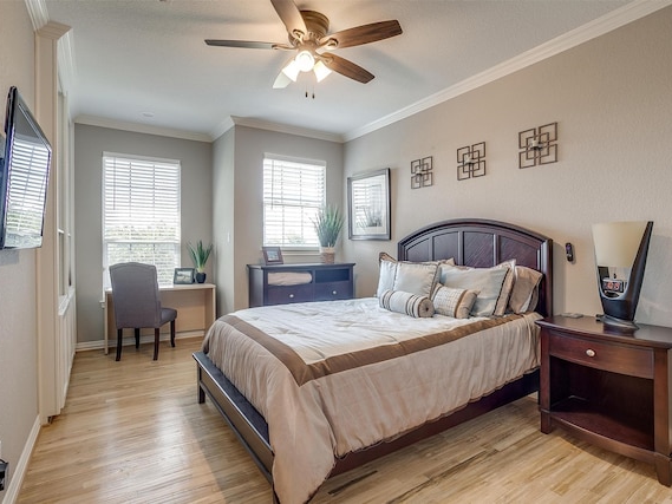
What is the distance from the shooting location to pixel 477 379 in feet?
7.63

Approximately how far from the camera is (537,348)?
8.90ft

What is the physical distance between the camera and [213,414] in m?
2.73

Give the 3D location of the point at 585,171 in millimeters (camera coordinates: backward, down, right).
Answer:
(-2619, -577, 1788)

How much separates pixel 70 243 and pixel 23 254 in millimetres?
1960

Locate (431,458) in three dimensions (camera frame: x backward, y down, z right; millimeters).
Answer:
(-2130, 1194, 553)

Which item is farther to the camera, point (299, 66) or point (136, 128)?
point (136, 128)

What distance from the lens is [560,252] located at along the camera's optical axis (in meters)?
2.78

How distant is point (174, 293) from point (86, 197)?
151cm

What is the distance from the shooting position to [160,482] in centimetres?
196

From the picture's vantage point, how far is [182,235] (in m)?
4.98

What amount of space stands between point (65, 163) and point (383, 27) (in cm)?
278

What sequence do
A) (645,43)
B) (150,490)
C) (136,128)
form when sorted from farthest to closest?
(136,128)
(645,43)
(150,490)

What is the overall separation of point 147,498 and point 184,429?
2.27 feet

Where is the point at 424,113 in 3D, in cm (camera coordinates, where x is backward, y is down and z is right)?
(-389, -146, 93)

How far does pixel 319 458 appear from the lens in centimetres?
163

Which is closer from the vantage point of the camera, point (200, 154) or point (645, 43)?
point (645, 43)

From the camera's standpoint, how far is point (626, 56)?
7.86 ft

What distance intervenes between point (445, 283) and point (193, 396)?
2.28 metres

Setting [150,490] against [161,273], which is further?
[161,273]

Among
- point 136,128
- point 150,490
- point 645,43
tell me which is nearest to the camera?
point 150,490

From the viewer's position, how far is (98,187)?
4.49 meters

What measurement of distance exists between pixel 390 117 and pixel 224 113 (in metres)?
1.90
